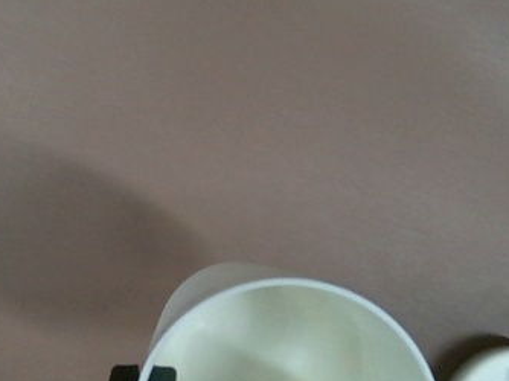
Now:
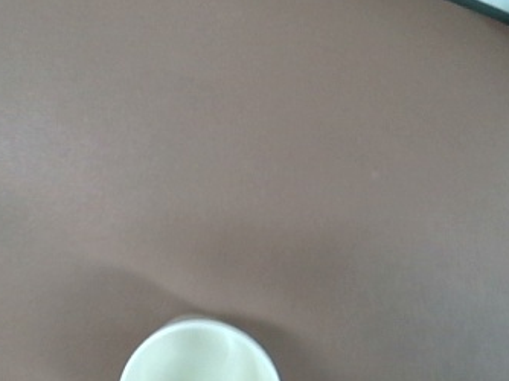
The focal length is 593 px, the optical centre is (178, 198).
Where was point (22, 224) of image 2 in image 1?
out of view
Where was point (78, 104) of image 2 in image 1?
out of view
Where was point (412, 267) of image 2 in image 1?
out of view
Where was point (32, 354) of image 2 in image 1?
out of view
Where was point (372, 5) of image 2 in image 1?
out of view
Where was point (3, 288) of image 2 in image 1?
out of view
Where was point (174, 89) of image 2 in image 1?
out of view
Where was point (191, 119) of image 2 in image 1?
out of view
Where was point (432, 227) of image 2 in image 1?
out of view
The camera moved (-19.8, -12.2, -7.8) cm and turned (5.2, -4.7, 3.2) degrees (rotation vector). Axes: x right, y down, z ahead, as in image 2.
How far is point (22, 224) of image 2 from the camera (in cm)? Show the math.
Same point in image 1: out of view, so can't triangulate
Depth by eye ≈ 35.5 cm
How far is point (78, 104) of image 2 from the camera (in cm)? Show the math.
Same point in image 1: out of view, so can't triangulate
Depth by eye ≈ 35.6 cm
